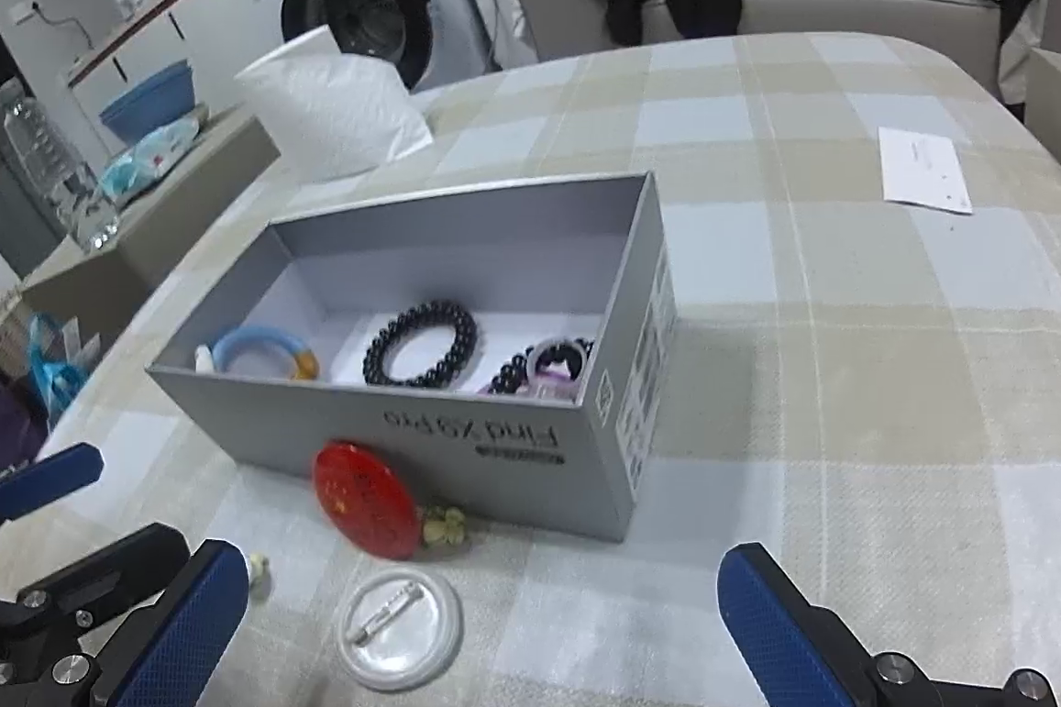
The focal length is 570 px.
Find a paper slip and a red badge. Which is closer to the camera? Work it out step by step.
Paper slip: at (924, 172), depth ≈ 21.4 cm
Red badge: at (367, 498), depth ≈ 16.7 cm
Comparison: 16.7 < 21.4
Closer to the camera: red badge
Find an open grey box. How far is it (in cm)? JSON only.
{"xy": [434, 429], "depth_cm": 14.1}
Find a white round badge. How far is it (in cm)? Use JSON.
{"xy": [399, 628], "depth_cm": 15.8}
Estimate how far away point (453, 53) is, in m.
1.29
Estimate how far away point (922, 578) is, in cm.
11.3
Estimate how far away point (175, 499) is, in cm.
23.7
